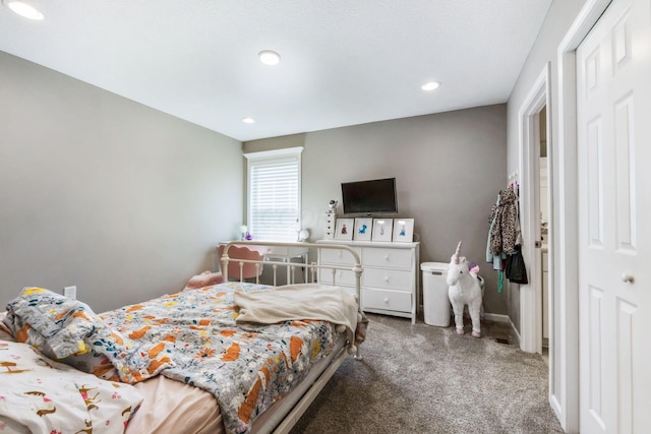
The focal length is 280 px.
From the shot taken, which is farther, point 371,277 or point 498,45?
point 371,277

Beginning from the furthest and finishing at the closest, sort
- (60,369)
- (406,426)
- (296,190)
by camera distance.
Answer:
(296,190) > (406,426) > (60,369)

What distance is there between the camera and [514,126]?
2.71 metres

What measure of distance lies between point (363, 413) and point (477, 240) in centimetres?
239

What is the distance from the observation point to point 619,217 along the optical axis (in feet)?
3.63

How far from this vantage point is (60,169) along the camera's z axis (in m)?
2.50

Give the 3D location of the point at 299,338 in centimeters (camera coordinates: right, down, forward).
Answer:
(-13, 61, 138)

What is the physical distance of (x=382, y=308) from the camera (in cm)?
320

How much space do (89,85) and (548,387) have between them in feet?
14.7

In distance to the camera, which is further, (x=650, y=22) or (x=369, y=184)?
(x=369, y=184)

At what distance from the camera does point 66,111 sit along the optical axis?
99.5 inches

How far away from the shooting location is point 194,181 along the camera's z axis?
376cm

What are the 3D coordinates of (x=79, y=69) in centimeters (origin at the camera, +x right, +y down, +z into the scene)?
(-215, -129, 242)

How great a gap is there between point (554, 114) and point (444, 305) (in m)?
2.00

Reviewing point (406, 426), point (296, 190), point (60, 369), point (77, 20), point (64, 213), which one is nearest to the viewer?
point (60, 369)

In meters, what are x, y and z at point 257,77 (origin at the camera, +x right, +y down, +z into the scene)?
(-0.62, -1.28, 2.55)

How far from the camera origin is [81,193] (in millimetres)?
2643

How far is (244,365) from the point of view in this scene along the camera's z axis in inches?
43.2

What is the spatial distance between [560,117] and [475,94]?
1.60 meters

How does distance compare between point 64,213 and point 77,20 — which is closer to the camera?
point 77,20

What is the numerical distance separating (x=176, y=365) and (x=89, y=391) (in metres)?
0.35

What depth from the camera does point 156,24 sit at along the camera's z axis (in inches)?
73.8

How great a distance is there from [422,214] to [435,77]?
157cm
